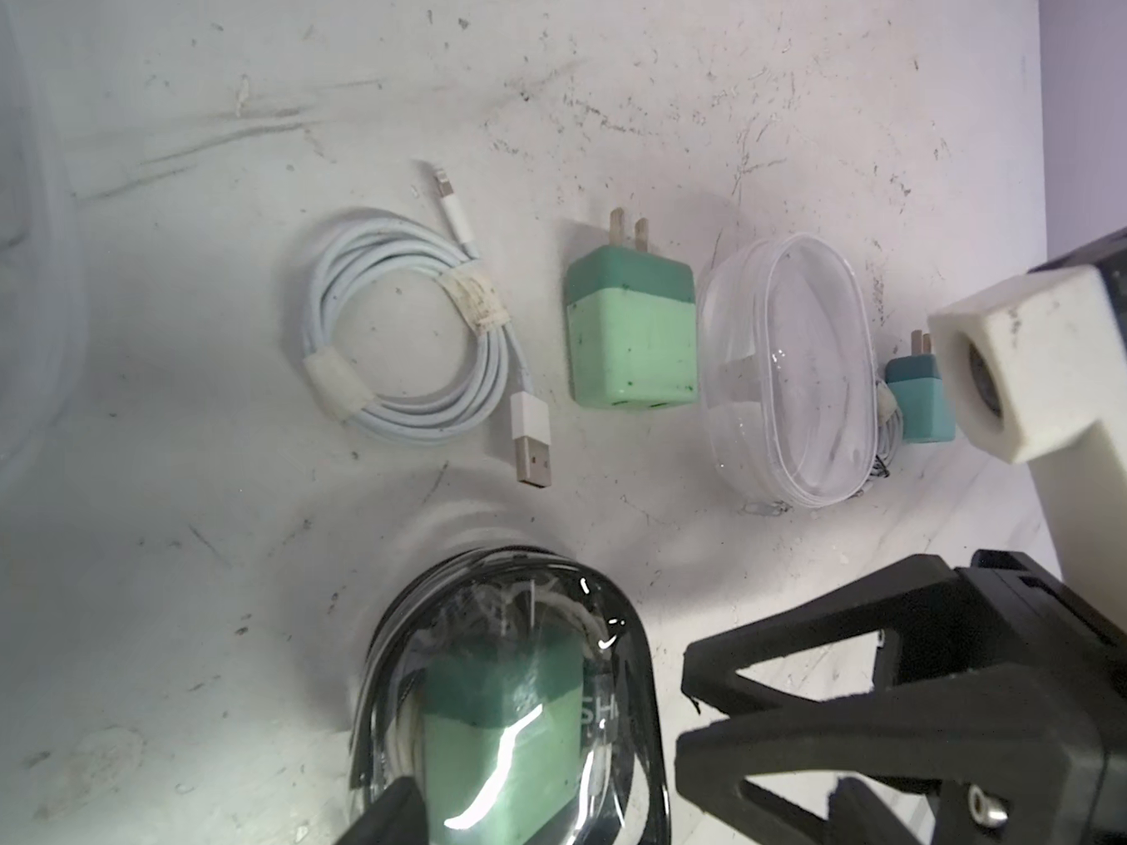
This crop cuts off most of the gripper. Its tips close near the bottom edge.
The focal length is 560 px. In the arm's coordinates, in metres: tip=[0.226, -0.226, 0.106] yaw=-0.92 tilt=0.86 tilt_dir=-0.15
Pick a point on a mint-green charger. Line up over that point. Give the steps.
Mint-green charger: at (498, 759)
Where the gripper would land: (508, 738)
Offset right in the image ≈ -0.003 m
Offset up in the image ≈ -0.004 m
Image right, in the arm's axes = (cos(yaw), sin(yaw)) = (cos(-0.92), sin(-0.92)) = (0.606, -0.796)
Image up, in the arm's axes = (-sin(yaw), cos(yaw)) = (0.796, 0.606)
Move = offset right × image right + offset up × image up = -0.003 × (0.606, -0.796) + (-0.004) × (0.796, 0.606) = (-0.005, 0.000) m
Goal = tip + move = (0.226, -0.226) + (-0.005, 0.000) = (0.221, -0.226) m
Distance to move = √((-0.005)² + 0.000²) = 0.005 m
Lined up already (within 0.02 m)? 0.005 < 0.02, so yes
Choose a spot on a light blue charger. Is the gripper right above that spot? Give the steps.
Light blue charger: at (918, 406)
Where the gripper would land: (508, 738)
Offset right in the image ≈ 0.265 m
Offset up in the image ≈ 0.116 m
Image right, in the arm's axes = (cos(yaw), sin(yaw)) = (cos(-0.92), sin(-0.92)) = (0.606, -0.796)
Image up, in the arm's axes = (-sin(yaw), cos(yaw)) = (0.796, 0.606)
Move = offset right × image right + offset up × image up = 0.265 × (0.606, -0.796) + 0.116 × (0.796, 0.606) = (0.253, -0.141) m
Goal = tip + move = (0.226, -0.226) + (0.253, -0.141) = (0.479, -0.367) m
Distance to move = √(0.253² + (-0.141)²) = 0.290 m
Lined up (within 0.02 m)? 0.290 ≥ 0.02, so no
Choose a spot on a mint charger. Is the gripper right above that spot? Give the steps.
Mint charger: at (630, 338)
Where the gripper would land: (508, 738)
Offset right in the image ≈ 0.046 m
Offset up in the image ≈ 0.103 m
Image right, in the arm's axes = (cos(yaw), sin(yaw)) = (cos(-0.92), sin(-0.92)) = (0.606, -0.796)
Image up, in the arm's axes = (-sin(yaw), cos(yaw)) = (0.796, 0.606)
Move = offset right × image right + offset up × image up = 0.046 × (0.606, -0.796) + 0.103 × (0.796, 0.606) = (0.110, 0.026) m
Goal = tip + move = (0.226, -0.226) + (0.110, 0.026) = (0.336, -0.200) m
Distance to move = √(0.110² + 0.026²) = 0.113 m
Lined up (within 0.02 m)? 0.113 ≥ 0.02, so no
